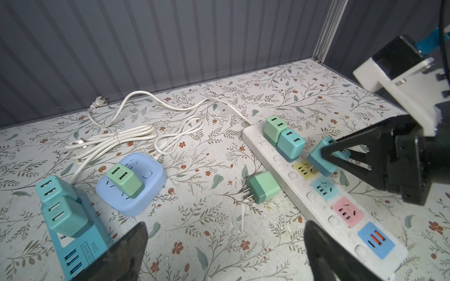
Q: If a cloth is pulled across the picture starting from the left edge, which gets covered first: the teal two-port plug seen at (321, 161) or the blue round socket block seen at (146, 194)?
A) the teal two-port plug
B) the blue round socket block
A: B)
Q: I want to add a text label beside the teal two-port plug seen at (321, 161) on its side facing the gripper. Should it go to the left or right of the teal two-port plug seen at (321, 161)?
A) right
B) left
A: B)
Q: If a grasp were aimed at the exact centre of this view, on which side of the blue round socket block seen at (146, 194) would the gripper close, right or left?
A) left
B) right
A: B)
